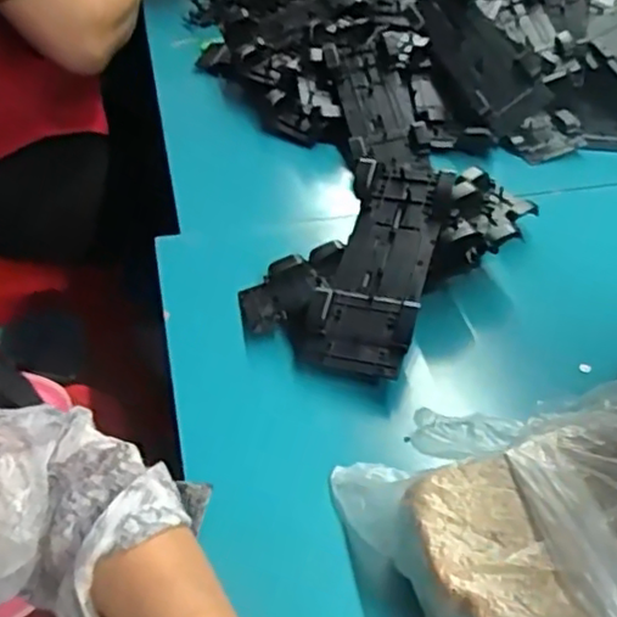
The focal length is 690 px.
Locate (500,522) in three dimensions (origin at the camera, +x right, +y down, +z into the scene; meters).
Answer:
(0.099, 0.111, 0.337)

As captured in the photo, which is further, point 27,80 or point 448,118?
point 27,80

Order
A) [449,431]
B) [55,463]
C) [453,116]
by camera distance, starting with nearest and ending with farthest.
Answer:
[55,463] → [449,431] → [453,116]

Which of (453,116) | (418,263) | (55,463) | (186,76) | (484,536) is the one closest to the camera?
(484,536)

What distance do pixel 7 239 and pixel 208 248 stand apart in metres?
0.602

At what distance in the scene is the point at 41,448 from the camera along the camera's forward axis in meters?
0.369

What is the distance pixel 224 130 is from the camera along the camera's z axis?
2.698ft

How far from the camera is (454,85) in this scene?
797 millimetres

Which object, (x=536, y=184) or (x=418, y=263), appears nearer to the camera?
(x=418, y=263)

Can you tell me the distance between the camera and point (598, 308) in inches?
22.40

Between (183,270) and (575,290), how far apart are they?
341mm

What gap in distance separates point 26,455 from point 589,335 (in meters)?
0.419

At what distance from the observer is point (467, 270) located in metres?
0.606

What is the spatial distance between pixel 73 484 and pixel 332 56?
22.79 inches

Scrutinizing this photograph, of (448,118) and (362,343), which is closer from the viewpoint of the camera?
(362,343)

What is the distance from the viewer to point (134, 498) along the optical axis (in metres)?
0.349

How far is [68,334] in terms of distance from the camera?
1.116 m

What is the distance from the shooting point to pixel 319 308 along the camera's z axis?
514 millimetres

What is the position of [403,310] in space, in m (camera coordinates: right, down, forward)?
(0.070, 0.003, 0.499)

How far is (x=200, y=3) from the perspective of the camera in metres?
1.122

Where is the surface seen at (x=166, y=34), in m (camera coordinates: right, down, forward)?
(-0.192, -0.376, 1.045)

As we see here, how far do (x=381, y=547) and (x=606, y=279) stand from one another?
356 millimetres

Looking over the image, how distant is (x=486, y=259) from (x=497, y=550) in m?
0.339
